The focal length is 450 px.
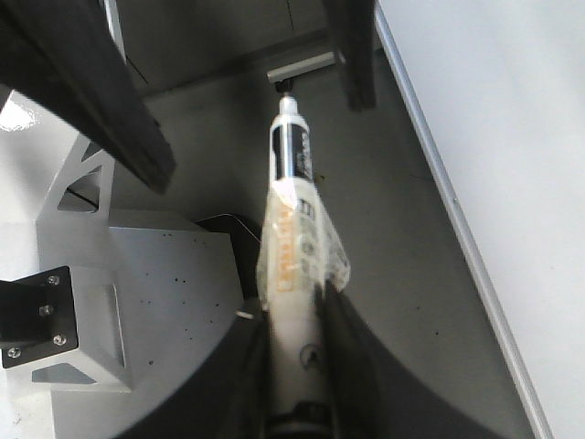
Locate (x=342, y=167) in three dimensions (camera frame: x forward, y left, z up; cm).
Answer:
(117.3, -13.7, 10.7)

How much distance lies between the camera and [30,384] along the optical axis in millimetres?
453

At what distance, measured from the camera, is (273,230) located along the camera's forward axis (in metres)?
0.130

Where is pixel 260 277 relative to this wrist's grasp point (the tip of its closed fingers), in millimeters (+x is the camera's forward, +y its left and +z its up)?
(8, 11, 13)

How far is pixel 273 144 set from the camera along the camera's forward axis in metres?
0.156

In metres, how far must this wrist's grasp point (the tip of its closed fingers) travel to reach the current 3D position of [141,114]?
0.082

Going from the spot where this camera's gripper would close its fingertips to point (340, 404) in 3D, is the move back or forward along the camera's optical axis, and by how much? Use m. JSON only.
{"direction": "back", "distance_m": 0.028}

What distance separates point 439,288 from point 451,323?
8.0 centimetres

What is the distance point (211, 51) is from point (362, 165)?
488mm

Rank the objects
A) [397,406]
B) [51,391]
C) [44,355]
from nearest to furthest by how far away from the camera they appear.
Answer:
[397,406] < [44,355] < [51,391]

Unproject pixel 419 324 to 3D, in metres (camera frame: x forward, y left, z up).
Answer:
(1.040, -0.297, -0.265)

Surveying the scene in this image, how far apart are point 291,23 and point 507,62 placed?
83.3cm

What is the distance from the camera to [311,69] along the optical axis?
3.940 feet

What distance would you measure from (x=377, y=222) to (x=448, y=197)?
675mm

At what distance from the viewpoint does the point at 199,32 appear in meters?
1.088

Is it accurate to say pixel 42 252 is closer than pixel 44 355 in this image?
No

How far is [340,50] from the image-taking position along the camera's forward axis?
0.123 metres

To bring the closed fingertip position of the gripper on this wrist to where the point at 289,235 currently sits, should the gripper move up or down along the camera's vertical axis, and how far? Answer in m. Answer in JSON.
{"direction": "up", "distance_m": 0.024}

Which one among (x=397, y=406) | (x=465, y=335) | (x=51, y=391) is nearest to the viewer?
(x=397, y=406)

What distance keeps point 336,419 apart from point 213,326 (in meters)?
0.718

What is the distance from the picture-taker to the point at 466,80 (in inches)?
16.31

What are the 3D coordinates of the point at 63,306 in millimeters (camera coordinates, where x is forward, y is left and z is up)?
(405, 202, -87)

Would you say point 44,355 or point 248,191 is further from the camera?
point 248,191

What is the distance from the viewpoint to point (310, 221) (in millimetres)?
132

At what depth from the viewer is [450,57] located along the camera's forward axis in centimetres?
42.9

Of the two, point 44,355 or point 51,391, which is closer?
point 44,355

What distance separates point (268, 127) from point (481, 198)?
0.879 meters
